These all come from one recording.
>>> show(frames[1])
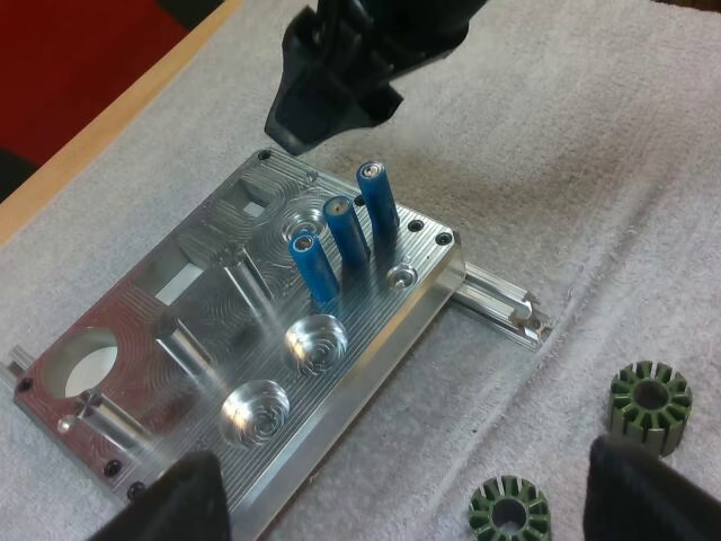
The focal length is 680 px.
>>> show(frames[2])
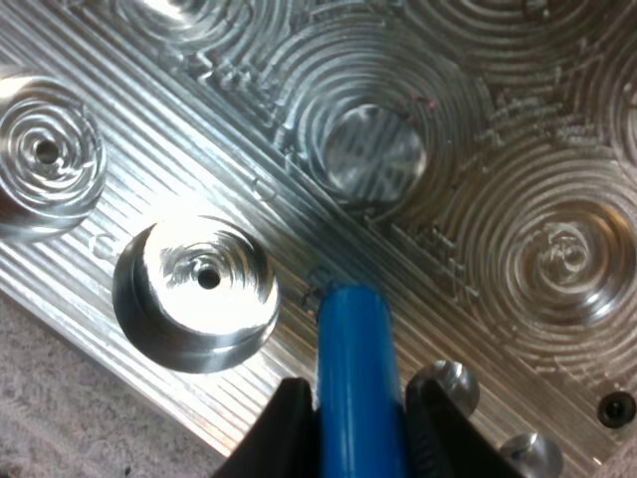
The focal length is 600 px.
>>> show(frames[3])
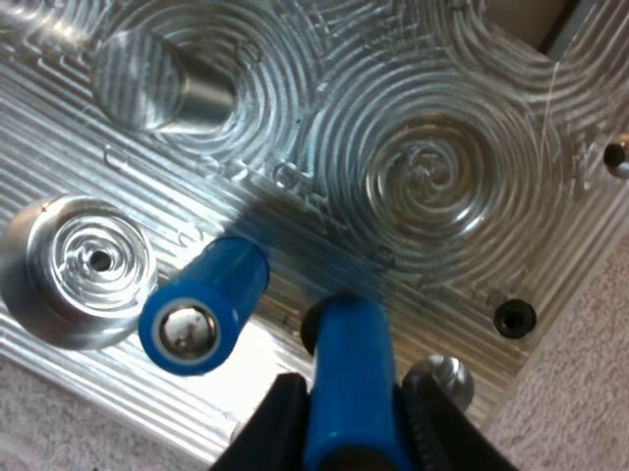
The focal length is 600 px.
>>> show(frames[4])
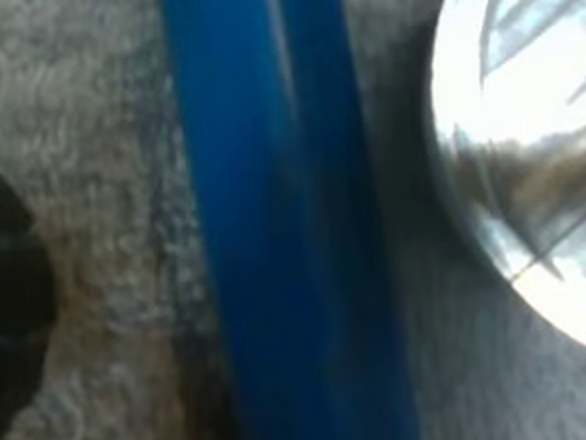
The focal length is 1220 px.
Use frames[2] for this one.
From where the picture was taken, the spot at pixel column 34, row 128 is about 14cm away.
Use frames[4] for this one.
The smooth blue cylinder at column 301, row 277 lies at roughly 11cm from the camera.
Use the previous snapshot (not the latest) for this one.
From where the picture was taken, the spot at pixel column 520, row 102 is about 14cm away.
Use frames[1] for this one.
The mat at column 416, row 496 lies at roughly 40cm from the camera.
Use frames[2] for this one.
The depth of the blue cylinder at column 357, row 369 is 11cm.
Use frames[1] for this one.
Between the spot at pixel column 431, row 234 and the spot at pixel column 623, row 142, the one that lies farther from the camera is the spot at pixel column 623, row 142.
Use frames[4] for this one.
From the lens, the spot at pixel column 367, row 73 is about 13cm away.
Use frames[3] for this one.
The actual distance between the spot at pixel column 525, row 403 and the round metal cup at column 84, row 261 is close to 16cm.
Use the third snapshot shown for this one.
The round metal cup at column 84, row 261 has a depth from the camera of 16cm.
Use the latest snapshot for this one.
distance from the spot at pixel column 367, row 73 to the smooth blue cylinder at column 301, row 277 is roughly 3cm
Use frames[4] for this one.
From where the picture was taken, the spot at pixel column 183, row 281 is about 13cm away.
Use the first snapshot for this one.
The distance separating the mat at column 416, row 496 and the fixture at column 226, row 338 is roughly 15cm.
